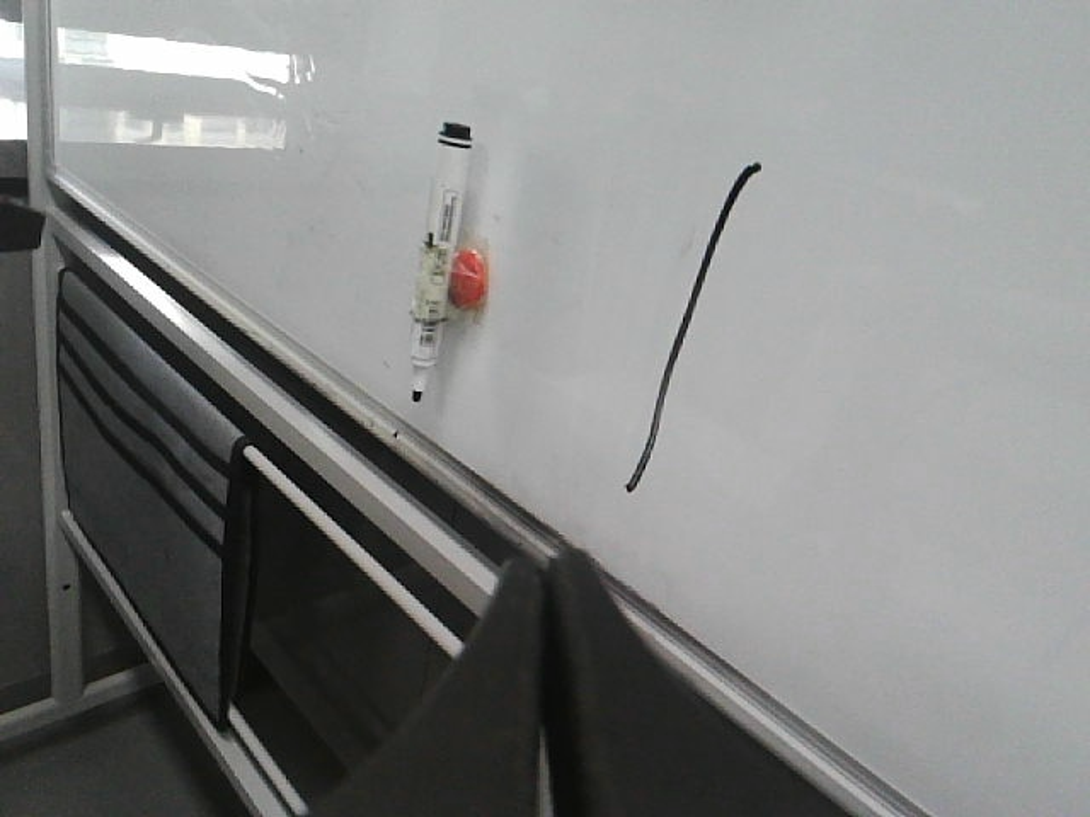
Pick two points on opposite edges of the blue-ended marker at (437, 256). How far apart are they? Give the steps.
True size ≈ 13.6 cm
Edges: (415, 401), (458, 125)
Apparent size = √((458 - 415)² + (401 - 125)²) = 279 px
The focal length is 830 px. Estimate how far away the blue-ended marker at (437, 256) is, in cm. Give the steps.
Depth = focal length · true size / apparent size = 830 · 13.6 / 279 = 40.5 cm
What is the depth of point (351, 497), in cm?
51.6
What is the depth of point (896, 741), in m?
0.285
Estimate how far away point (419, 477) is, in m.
0.464
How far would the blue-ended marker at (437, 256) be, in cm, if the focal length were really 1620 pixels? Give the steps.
Depth = focal length · true size / apparent size = 1620 · 13.6 / 279 = 79.0 cm
